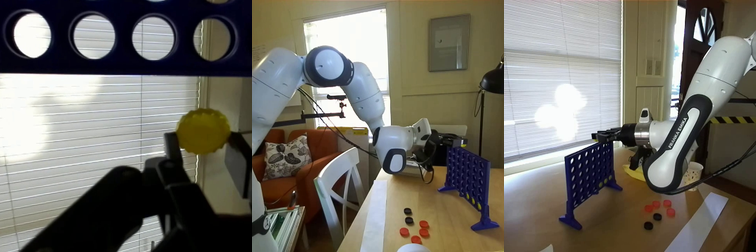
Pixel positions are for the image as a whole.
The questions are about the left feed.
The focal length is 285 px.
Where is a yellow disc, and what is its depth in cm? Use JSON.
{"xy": [203, 129], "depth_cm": 17.0}
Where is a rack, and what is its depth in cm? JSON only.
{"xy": [120, 67], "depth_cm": 16.6}
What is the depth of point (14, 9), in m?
0.155
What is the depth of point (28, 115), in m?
0.622
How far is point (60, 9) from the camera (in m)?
0.157
